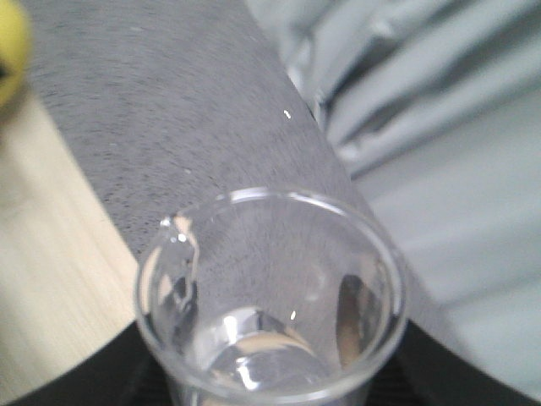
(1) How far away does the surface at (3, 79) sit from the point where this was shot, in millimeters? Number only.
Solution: 223
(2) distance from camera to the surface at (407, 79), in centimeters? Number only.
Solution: 43.6
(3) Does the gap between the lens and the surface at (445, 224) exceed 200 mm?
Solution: Yes
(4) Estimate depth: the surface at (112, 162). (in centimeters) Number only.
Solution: 31.7
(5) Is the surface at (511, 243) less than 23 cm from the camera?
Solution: No
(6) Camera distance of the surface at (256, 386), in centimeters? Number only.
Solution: 10.1
